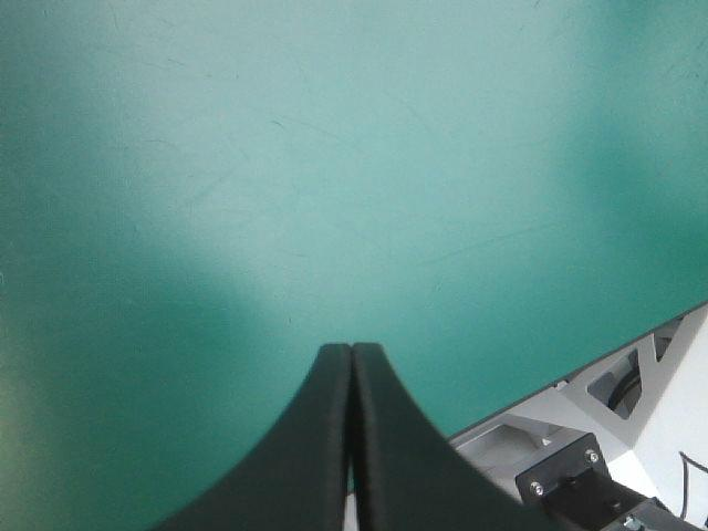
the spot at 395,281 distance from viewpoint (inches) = 12.0
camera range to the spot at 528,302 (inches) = 12.9
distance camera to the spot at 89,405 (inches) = 10.3
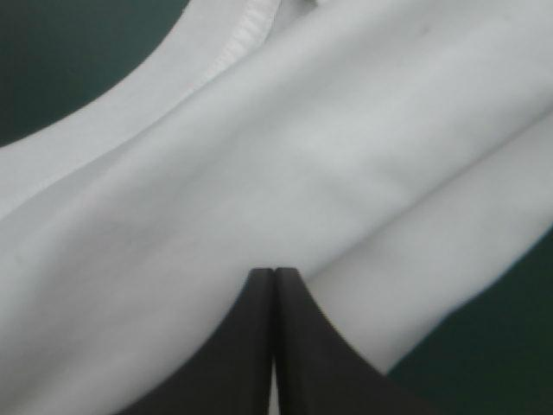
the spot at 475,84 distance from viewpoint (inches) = 5.4
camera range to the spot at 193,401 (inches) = 2.4
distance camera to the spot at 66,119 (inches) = 5.6
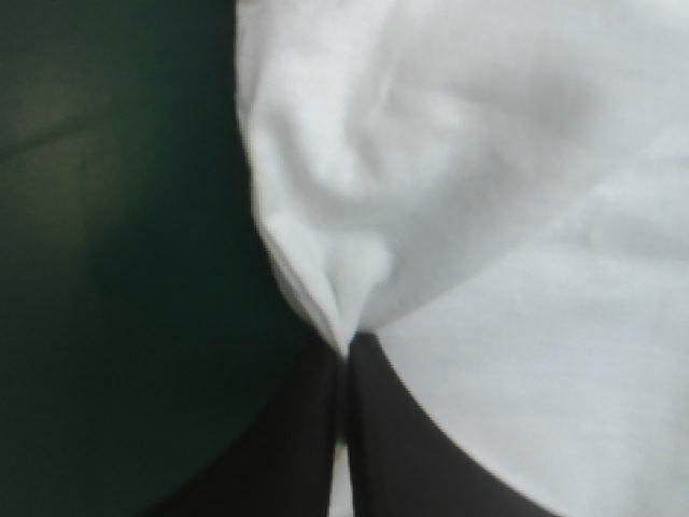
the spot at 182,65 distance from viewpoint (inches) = 3.9
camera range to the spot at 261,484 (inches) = 2.5
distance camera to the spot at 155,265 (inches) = 4.4
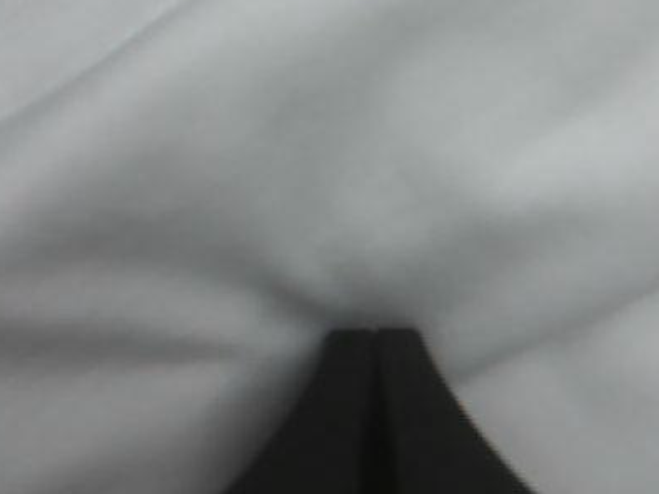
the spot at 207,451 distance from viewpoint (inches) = 4.8
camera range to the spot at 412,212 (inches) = 4.5
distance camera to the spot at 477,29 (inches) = 4.3
